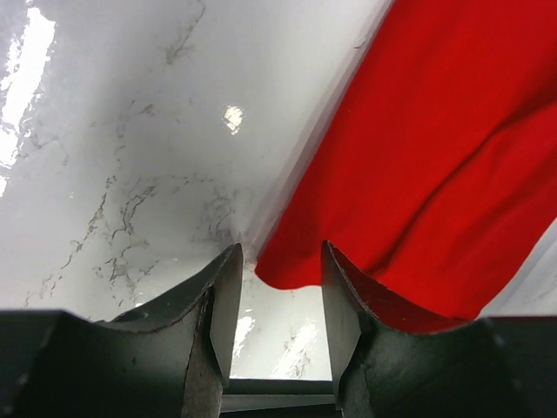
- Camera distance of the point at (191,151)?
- Approximately 12.5 cm.
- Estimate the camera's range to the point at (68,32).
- I'd estimate 9.6 cm.
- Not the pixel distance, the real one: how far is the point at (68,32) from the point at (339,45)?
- I get 9.1 cm.
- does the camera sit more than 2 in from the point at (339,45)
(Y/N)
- Y.
